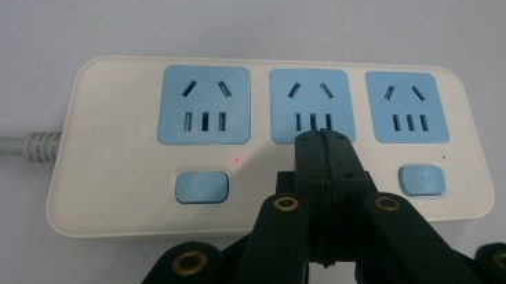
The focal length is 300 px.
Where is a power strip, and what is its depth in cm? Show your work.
Position in the image: (184, 126)
Opposite edges: (61, 146), (480, 146)
Size in the image = 480 − 61 = 419 px
Physical size ≈ 16.6 cm
Distance = focal length × physical size / size in the image = 300 × 16.6 / 419 = 11.9 cm
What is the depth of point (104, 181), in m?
0.103
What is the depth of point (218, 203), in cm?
10.6
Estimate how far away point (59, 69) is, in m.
0.147
